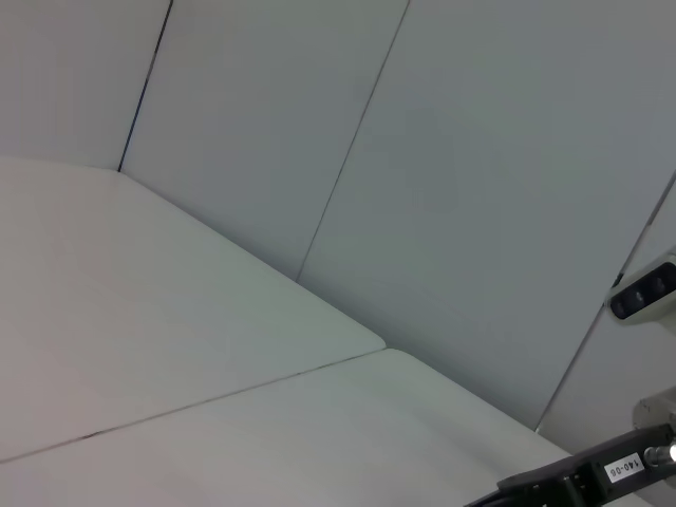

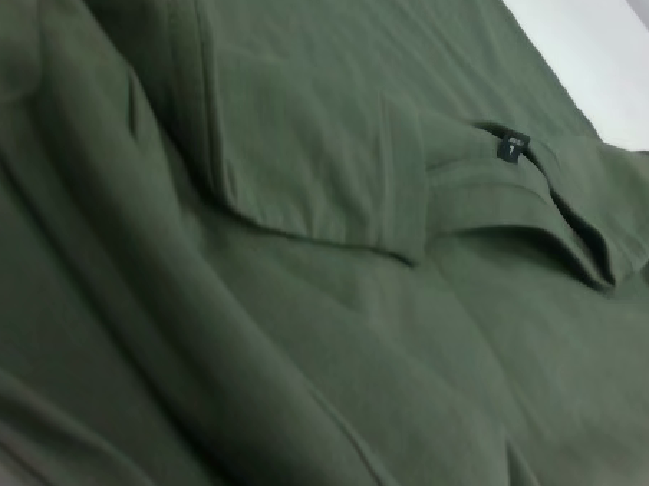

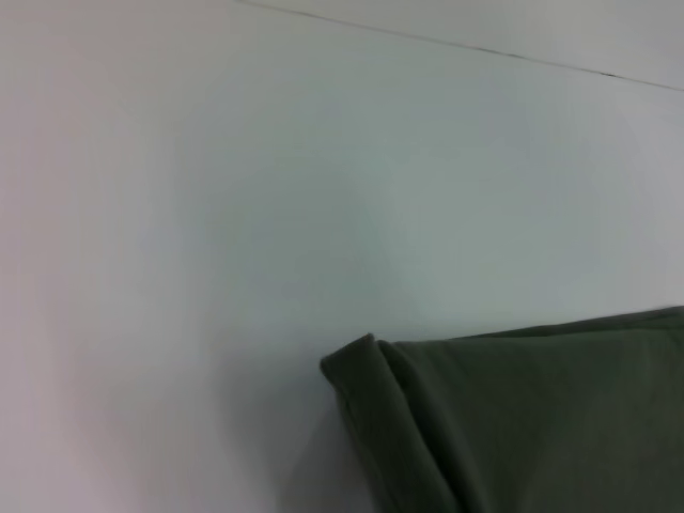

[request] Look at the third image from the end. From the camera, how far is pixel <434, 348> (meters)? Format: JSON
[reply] {"value_m": 0.867}
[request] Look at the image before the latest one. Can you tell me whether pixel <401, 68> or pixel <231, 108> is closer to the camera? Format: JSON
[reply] {"value": "pixel <231, 108>"}
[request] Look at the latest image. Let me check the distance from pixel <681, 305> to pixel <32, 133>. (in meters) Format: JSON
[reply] {"value_m": 0.376}
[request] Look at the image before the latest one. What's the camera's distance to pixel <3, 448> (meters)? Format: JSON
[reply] {"value_m": 0.215}
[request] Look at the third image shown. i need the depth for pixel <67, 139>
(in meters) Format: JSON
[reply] {"value_m": 0.271}
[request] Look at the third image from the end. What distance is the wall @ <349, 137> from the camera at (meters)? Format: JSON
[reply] {"value_m": 0.919}
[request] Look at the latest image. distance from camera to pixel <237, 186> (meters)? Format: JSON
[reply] {"value_m": 0.298}
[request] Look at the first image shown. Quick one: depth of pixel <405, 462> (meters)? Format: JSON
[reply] {"value_m": 0.574}
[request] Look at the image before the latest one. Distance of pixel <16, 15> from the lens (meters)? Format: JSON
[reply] {"value_m": 0.272}
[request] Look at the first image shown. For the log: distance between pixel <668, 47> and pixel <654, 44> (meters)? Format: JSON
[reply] {"value_m": 0.015}
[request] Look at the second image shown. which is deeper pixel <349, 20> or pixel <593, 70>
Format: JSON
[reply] {"value": "pixel <593, 70>"}
